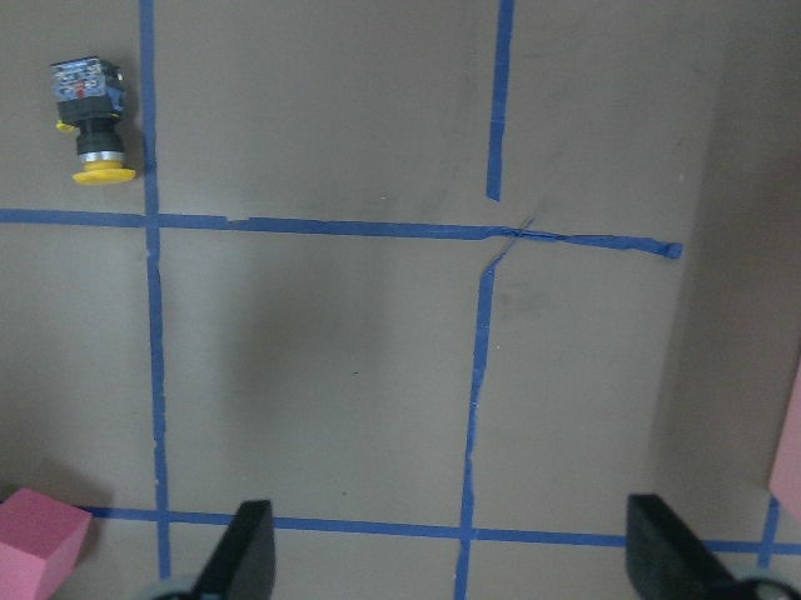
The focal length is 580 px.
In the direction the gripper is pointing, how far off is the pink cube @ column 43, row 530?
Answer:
25.1 centimetres
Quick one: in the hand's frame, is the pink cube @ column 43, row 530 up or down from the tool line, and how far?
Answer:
down by 13.9 centimetres
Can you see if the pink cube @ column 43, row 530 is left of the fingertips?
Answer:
yes
